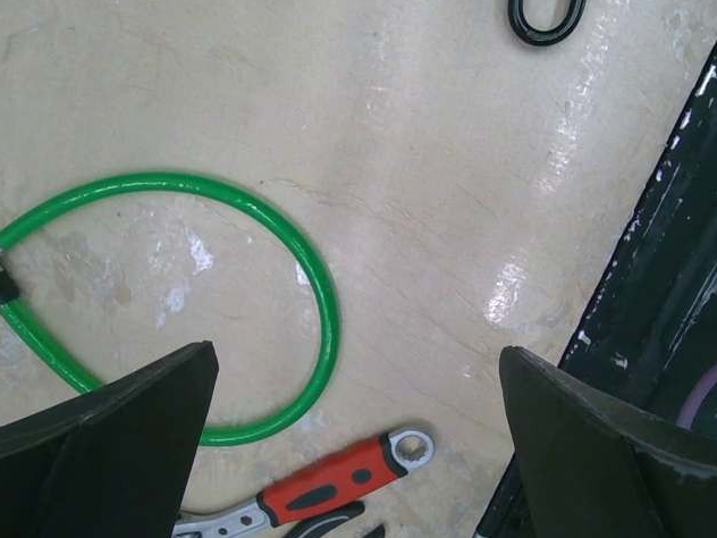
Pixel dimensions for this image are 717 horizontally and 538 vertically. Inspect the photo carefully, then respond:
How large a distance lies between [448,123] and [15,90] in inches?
10.36

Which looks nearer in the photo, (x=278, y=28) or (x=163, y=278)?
(x=278, y=28)

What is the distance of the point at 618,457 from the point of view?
0.074 meters

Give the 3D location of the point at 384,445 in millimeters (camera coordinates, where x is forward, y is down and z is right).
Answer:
(332, 121, 18)

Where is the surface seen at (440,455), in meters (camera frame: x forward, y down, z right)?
(0.345, 0.134, 0.059)

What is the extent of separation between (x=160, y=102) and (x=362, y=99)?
12.2 centimetres

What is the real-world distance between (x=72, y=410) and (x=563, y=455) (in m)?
0.096

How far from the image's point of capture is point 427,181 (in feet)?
0.980

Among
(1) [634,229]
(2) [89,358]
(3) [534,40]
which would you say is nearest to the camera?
(3) [534,40]

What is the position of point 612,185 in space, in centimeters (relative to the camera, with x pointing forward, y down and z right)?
(29.1, -5.1, 15.6)

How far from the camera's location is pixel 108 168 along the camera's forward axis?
311 millimetres

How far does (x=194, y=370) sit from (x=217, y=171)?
0.200 m

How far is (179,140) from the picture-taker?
304mm

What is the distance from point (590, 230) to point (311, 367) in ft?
0.665

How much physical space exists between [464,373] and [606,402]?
0.239m

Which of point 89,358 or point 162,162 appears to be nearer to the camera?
point 162,162

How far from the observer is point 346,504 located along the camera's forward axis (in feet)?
1.154

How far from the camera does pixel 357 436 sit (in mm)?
345

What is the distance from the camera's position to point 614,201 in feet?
0.962

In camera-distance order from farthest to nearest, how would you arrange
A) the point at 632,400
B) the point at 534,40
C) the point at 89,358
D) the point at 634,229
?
the point at 89,358 > the point at 632,400 > the point at 634,229 > the point at 534,40

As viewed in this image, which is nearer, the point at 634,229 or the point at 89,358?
the point at 634,229

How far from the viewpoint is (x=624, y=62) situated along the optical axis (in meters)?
0.274

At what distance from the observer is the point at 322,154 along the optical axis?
0.300m
